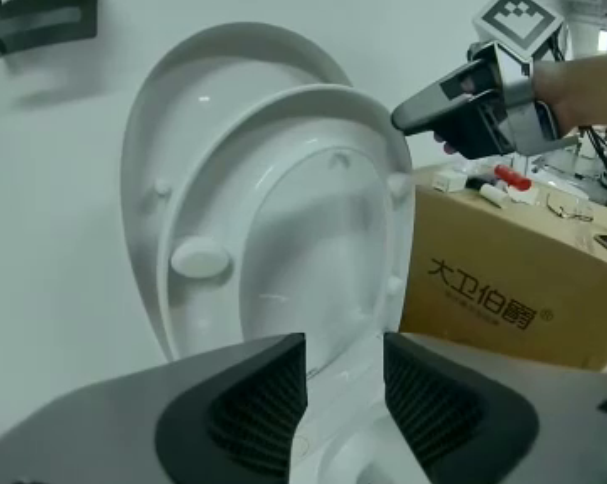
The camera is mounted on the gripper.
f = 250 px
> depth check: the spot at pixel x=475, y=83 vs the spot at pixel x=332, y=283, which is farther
spot at pixel x=332, y=283
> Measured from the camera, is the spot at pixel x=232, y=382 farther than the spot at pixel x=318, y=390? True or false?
False
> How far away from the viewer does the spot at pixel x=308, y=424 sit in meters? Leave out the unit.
0.386
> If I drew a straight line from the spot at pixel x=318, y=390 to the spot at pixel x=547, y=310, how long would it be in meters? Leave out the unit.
0.599
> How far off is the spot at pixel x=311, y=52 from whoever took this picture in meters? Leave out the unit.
0.283
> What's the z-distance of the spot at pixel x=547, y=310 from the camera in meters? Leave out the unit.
0.472
